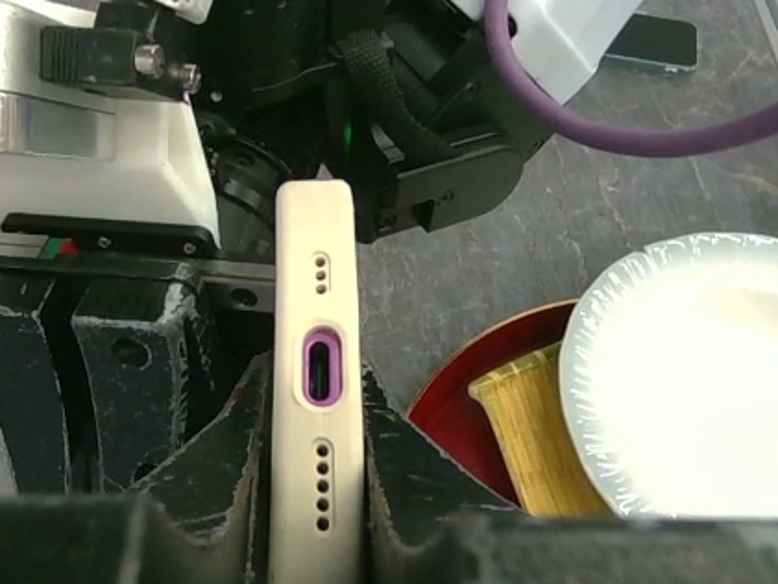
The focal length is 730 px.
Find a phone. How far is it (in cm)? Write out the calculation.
Position in the image: (316, 481)
Edges: (272, 434), (363, 434)
Size in pixels = 363 - 272 = 91 px
Real size ≈ 1.2 cm
Depth = focal length · real size / size in pixels = 730 · 1.2 / 91 = 9.6 cm
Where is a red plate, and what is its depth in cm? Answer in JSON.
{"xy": [451, 418], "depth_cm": 40.4}
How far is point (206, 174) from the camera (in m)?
0.157
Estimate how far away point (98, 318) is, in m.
0.142
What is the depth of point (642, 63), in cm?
59.8
